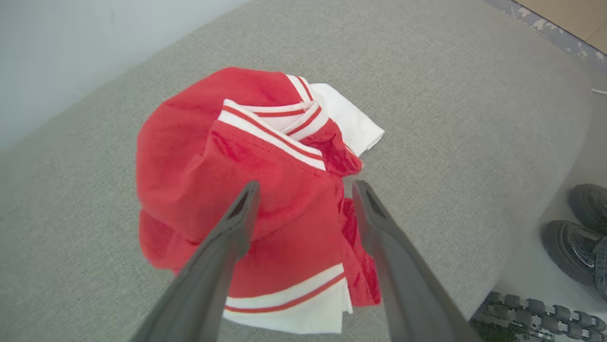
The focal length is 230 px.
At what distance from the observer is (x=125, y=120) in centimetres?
27.1

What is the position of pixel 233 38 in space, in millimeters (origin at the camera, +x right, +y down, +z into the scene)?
(-100, -203, 323)

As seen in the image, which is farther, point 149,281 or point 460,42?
point 460,42

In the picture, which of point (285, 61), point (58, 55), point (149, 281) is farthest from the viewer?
point (58, 55)

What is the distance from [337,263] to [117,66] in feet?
1.803

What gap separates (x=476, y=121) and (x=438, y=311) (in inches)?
11.47

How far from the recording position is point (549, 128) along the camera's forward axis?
27.3 cm

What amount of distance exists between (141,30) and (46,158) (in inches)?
11.95

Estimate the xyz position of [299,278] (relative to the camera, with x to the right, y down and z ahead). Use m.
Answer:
(-0.002, 0.060, 0.145)

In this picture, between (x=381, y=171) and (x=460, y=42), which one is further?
(x=460, y=42)

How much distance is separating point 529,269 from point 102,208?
46.2cm

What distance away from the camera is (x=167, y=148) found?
144mm

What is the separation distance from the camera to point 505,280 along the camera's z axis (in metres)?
0.227

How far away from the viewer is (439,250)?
8.78 inches

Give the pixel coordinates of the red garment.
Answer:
(189, 156)

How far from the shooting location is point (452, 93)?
278mm

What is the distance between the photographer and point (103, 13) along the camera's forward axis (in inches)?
14.43

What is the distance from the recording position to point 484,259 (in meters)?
0.222
